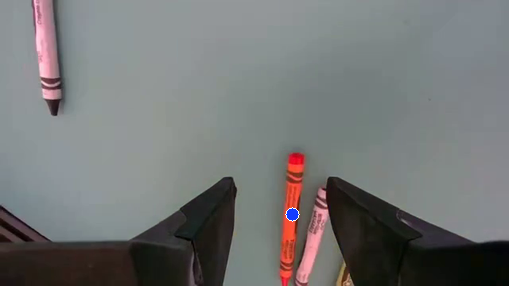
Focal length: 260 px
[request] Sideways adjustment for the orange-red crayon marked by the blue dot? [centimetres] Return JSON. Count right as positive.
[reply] {"right_cm": 1.0}
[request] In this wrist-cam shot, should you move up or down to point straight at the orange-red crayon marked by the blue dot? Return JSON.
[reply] {"estimate": "down"}
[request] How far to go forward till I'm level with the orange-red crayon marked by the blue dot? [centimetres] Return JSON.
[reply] {"estimate_cm": 2.8}
